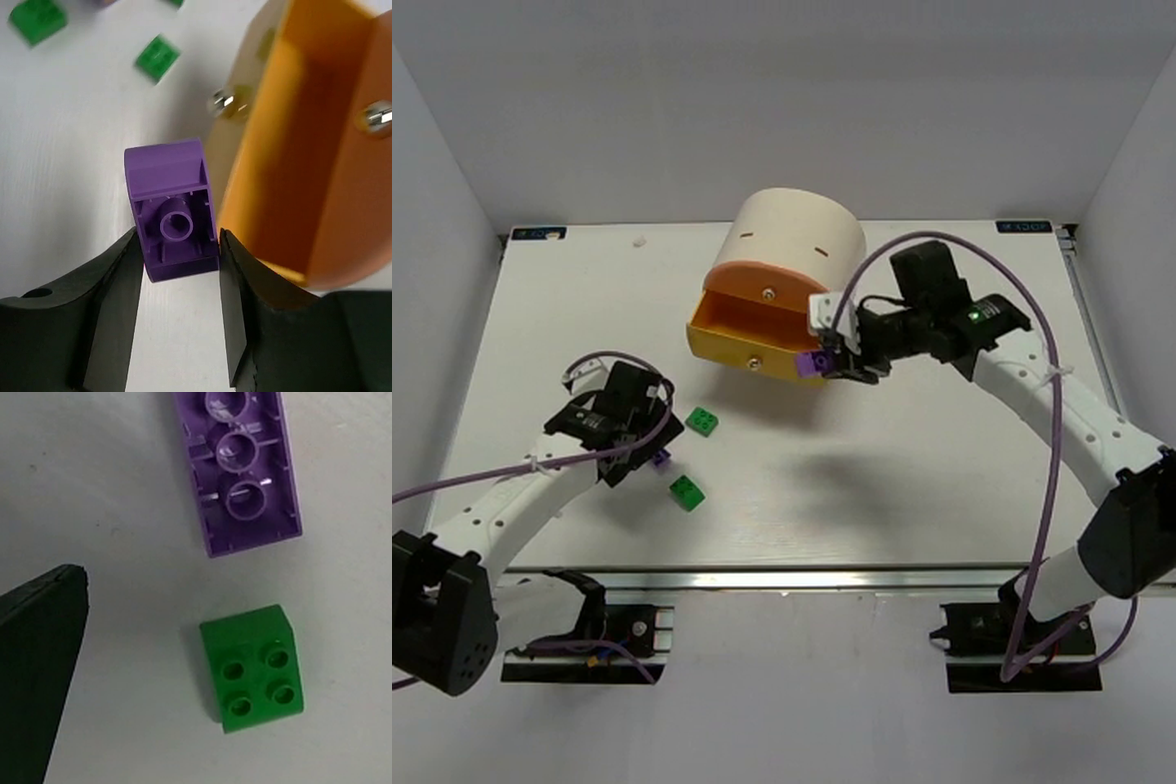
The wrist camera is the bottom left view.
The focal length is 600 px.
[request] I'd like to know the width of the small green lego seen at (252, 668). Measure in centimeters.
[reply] About 3.1 cm.
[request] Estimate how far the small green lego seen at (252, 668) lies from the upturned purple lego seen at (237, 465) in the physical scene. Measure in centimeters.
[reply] About 7.6 cm.
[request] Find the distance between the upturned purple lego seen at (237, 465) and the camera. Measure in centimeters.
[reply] About 18.3 cm.
